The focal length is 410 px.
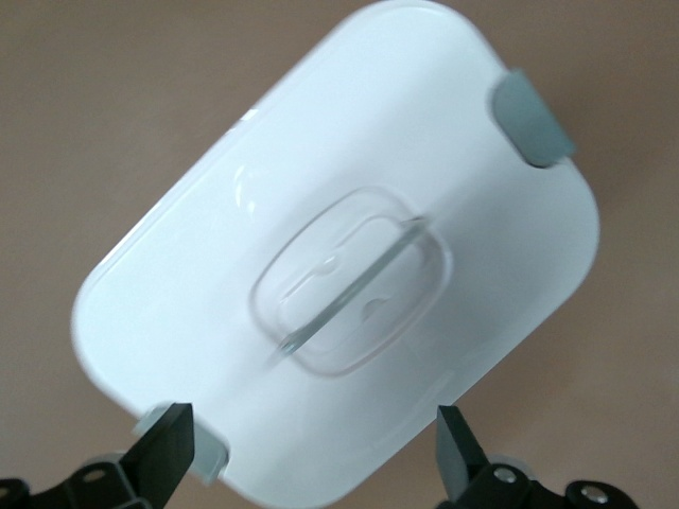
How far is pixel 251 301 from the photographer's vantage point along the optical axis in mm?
264

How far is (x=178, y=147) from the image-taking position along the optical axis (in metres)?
0.342

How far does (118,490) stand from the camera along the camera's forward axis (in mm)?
97

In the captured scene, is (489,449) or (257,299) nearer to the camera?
(257,299)

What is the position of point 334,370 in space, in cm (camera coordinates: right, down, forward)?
(-0.6, 7.6, 28.1)

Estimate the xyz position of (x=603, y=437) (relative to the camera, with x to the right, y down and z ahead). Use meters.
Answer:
(0.291, 0.200, 0.456)

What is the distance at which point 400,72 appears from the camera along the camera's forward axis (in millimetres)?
244

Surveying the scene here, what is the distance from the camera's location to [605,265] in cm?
41.2

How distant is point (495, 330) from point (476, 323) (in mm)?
15

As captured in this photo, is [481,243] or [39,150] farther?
[39,150]

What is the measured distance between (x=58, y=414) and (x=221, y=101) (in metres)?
0.316

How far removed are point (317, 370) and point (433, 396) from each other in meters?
0.086

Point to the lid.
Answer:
(350, 180)

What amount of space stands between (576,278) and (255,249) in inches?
8.74

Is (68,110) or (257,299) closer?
(257,299)

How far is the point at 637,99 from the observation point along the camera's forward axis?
396 mm

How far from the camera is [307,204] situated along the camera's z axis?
256 mm

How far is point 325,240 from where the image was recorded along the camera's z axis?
0.262 metres
